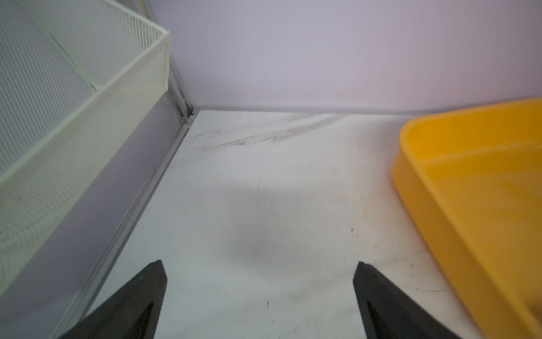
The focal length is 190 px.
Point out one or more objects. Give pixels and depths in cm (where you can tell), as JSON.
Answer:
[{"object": "box", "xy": [469, 204], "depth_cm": 23.8}, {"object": "white mesh two-tier shelf", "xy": [72, 103]}]

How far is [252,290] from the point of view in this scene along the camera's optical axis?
211mm

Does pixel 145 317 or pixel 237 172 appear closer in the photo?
pixel 145 317

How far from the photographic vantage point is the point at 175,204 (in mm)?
289

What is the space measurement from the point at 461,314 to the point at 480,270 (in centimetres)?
6.0

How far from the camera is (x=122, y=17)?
16.6 cm

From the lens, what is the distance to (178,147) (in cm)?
36.2

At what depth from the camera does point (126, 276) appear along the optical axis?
0.774ft

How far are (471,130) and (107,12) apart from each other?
44.4cm

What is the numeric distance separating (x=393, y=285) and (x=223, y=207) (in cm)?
23.2

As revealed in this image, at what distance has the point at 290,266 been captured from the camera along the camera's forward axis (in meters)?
0.221

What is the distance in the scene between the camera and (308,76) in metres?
0.347

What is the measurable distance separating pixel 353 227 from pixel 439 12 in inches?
11.84

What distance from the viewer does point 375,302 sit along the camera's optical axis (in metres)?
0.079

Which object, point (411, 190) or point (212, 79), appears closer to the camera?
point (411, 190)

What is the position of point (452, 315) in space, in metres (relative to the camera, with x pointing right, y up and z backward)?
(0.174, -0.132, -0.179)

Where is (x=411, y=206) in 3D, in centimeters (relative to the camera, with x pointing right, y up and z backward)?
(17.2, -4.4, -22.6)

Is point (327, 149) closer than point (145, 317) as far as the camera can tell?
No
